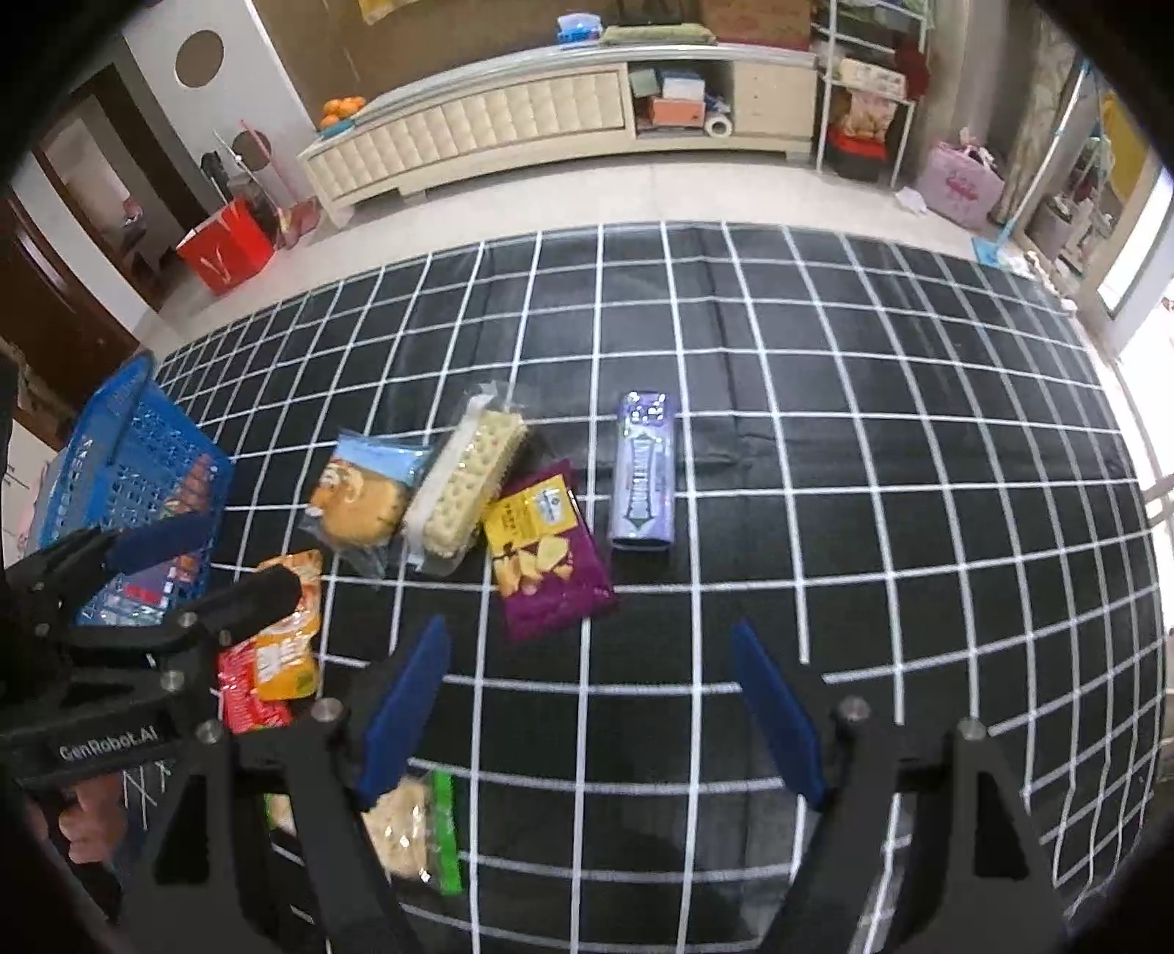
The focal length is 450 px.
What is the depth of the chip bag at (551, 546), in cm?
22.1
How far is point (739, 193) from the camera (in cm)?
101.7
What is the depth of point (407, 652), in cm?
9.3
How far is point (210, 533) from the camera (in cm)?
25.7
